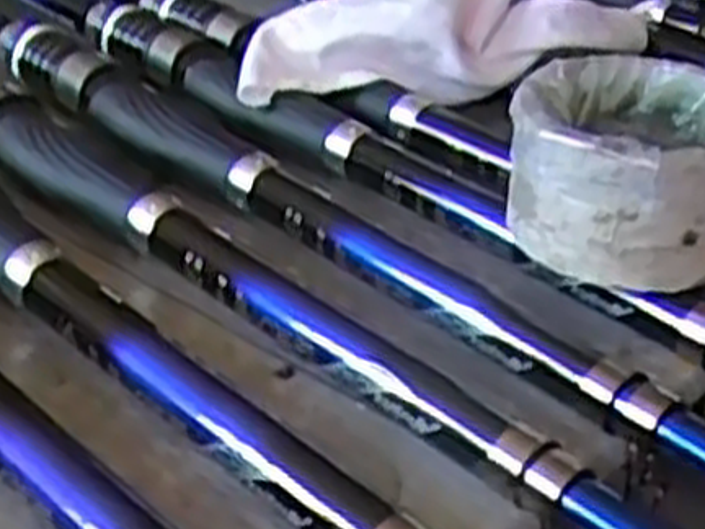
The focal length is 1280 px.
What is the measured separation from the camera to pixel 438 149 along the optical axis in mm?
507

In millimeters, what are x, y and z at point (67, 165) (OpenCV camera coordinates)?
(-100, -35, 459)

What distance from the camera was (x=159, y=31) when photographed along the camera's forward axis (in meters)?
0.575

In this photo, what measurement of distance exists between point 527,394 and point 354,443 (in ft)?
0.181

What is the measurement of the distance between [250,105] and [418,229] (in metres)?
0.095

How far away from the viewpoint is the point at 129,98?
0.521 metres

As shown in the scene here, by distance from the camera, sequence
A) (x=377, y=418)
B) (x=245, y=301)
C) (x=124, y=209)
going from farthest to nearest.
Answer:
(x=124, y=209) → (x=245, y=301) → (x=377, y=418)

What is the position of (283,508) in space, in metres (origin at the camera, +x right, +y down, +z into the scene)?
(-0.017, 0.060, 0.320)

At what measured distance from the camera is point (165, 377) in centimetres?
35.5

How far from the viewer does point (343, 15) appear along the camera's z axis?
20.82 inches

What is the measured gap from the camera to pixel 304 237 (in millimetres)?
440

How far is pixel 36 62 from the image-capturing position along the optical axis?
0.555 m

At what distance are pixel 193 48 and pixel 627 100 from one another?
22.0 centimetres

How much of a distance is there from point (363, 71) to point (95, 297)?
0.186 m

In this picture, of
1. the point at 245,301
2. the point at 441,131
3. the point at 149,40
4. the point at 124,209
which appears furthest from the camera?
the point at 149,40

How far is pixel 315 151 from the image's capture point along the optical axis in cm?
50.1

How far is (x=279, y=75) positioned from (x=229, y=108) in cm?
2.6

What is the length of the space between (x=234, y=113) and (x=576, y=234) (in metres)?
0.186

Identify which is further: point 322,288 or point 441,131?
point 441,131

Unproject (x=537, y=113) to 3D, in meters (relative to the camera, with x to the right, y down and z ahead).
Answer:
(0.058, -0.047, 0.393)

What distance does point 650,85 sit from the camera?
16.80 inches

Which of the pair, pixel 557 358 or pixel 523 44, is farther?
pixel 523 44

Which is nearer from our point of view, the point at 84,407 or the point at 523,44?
the point at 84,407
